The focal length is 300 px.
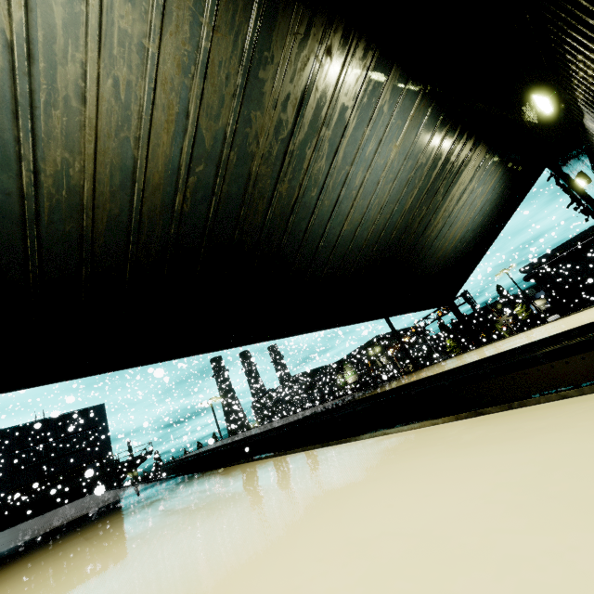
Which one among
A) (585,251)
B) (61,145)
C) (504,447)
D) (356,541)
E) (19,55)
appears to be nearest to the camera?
(356,541)

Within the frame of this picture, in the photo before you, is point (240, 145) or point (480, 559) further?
point (240, 145)

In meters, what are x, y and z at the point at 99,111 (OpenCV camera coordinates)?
(-1.91, -1.80, 2.88)

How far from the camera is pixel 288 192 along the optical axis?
4742 mm

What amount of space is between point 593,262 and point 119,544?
61.7 meters

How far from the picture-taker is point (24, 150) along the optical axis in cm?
273

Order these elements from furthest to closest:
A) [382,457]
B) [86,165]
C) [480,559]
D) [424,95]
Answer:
[424,95]
[86,165]
[382,457]
[480,559]

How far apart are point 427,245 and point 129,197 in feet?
26.0

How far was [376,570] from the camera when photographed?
517 mm

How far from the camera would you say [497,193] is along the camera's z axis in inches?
383

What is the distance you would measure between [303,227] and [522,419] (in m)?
4.76

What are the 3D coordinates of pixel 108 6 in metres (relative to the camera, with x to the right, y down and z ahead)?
(-1.61, -2.48, 2.53)

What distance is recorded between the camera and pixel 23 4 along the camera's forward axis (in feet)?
7.47

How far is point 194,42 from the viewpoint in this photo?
3.00m

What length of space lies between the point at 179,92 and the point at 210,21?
72 centimetres

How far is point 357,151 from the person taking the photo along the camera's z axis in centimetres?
512

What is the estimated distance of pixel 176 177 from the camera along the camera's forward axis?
3635 millimetres

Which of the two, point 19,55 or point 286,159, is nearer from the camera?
point 19,55

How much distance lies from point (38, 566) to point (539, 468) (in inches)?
100

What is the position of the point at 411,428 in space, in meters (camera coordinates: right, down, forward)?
(0.54, 0.62, 1.40)

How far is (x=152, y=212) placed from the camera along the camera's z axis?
370 cm

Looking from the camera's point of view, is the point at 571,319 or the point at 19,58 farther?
the point at 571,319

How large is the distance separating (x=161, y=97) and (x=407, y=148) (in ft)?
15.1
